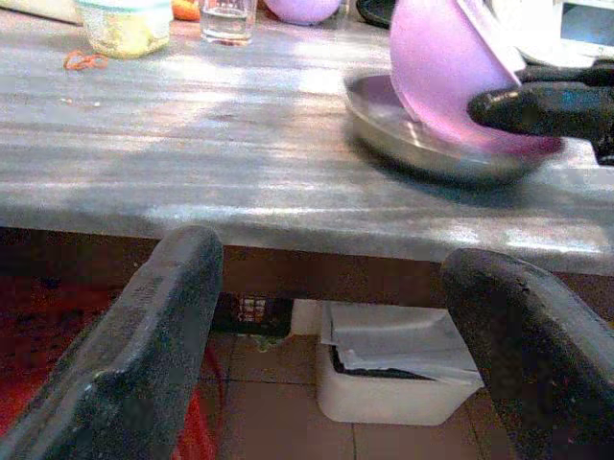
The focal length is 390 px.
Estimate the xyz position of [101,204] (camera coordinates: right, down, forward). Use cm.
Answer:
(-10.2, -1.2, 18.9)

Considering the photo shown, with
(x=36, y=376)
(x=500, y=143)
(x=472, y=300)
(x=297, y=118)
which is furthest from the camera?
(x=36, y=376)

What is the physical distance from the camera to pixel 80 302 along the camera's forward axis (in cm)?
45.3

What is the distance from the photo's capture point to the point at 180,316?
0.07 metres

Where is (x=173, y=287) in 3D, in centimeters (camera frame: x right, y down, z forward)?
(-2.5, 1.1, 7.1)

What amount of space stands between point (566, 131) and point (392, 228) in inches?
3.91

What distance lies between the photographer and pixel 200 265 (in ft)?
0.28

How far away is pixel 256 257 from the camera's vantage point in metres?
0.21

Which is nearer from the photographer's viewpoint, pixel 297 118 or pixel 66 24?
pixel 297 118

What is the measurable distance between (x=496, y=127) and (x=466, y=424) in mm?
887

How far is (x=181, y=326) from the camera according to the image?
0.07 meters

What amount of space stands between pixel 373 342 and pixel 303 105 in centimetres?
51.0

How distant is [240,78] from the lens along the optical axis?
0.36 m

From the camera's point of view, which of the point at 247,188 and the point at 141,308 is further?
the point at 247,188

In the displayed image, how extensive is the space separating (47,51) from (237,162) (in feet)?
0.85

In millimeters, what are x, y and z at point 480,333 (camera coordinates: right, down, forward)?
(38, 23, 87)

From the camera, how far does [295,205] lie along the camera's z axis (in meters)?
0.21

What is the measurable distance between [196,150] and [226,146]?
0.065 ft

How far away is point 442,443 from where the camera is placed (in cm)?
85.5

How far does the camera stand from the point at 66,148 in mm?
223

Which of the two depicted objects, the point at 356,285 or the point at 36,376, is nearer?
the point at 356,285

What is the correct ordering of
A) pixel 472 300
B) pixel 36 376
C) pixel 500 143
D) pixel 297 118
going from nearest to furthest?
1. pixel 472 300
2. pixel 500 143
3. pixel 297 118
4. pixel 36 376

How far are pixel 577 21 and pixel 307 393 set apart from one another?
852 mm
